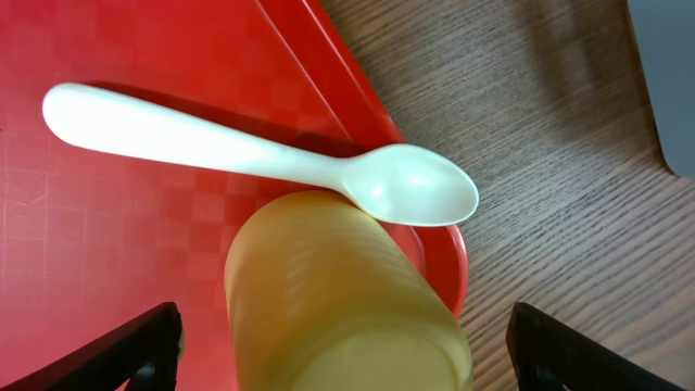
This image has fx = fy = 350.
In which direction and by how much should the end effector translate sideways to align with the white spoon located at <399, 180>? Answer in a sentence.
The lateral shift required before the jaws line up with the white spoon located at <399, 180> is 2.2 cm right.
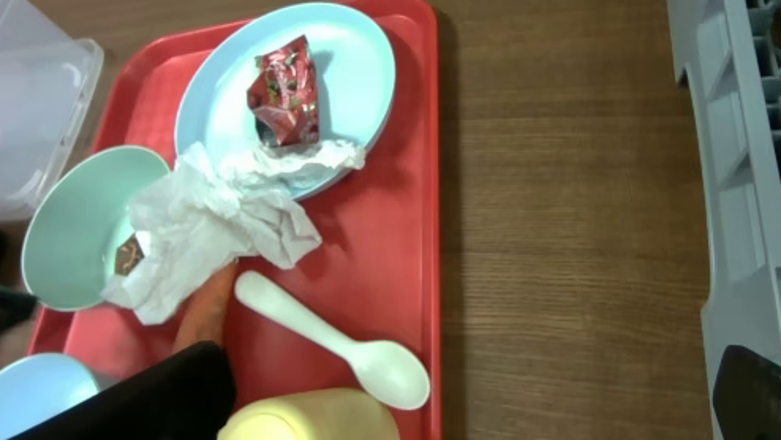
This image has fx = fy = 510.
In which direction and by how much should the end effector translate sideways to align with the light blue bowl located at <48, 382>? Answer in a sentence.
The lateral shift required before the jaws line up with the light blue bowl located at <48, 382> is 26.1 cm left.
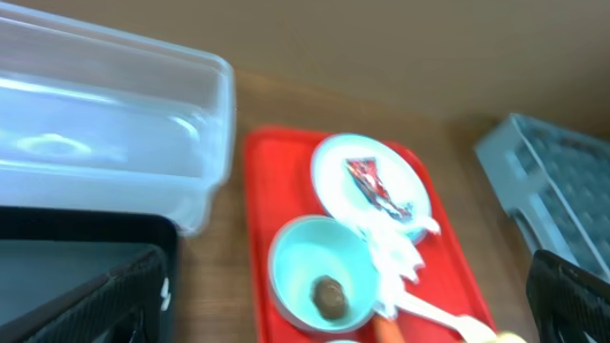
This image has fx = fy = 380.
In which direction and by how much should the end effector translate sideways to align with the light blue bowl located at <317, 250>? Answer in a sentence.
The lateral shift required before the jaws line up with the light blue bowl located at <317, 250> is 3.7 cm left.
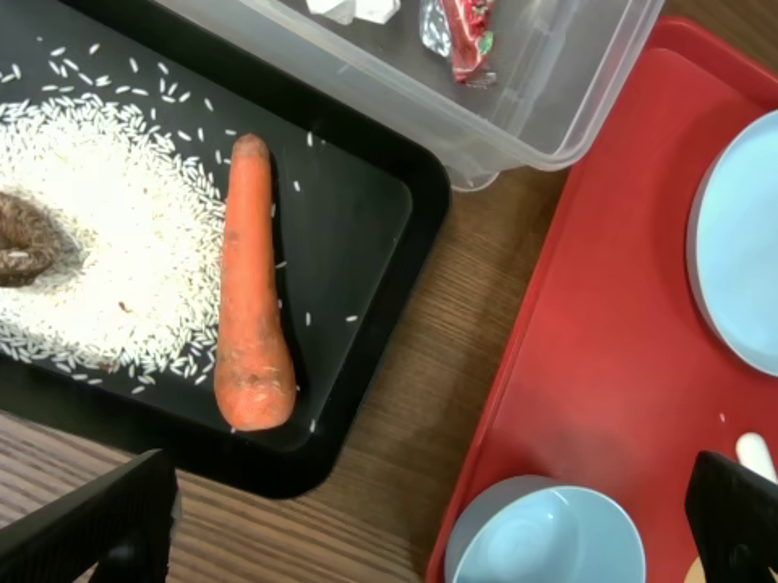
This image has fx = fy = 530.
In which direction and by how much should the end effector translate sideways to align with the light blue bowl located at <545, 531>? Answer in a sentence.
The lateral shift required before the jaws line up with the light blue bowl located at <545, 531> is 6.9 cm right.
